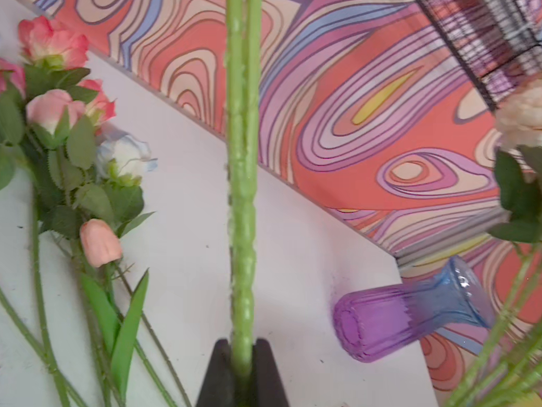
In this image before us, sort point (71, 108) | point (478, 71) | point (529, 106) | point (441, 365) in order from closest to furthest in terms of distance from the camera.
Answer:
point (529, 106), point (71, 108), point (478, 71), point (441, 365)

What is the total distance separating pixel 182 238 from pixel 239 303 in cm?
41.5

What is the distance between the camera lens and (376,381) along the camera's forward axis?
67.7 cm

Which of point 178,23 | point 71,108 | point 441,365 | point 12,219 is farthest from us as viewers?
point 441,365

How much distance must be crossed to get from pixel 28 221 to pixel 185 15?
359 mm

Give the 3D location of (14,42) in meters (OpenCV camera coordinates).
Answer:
(-0.337, -0.196, 0.406)

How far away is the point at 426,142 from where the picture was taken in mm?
744

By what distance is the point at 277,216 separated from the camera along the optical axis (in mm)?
672

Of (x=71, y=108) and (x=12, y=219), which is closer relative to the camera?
(x=12, y=219)

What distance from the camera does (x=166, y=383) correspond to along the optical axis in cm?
38.4

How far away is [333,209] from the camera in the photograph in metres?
0.879

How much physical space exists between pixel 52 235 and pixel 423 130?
66.9 cm

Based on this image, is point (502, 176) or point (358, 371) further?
point (358, 371)

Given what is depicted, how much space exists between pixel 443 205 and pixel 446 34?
17.83 inches

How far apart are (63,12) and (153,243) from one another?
367 millimetres

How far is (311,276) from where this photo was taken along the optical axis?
66.8 centimetres

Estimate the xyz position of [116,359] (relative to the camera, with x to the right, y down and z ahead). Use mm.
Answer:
(-145, 133, 327)

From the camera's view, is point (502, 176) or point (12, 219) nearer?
point (502, 176)

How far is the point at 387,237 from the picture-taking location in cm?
97.9

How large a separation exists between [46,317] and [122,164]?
0.169 meters

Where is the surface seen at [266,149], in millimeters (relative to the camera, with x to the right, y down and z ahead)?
(-12, -108, 726)

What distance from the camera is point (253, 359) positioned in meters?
0.085

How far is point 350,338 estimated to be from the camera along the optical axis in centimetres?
63.5
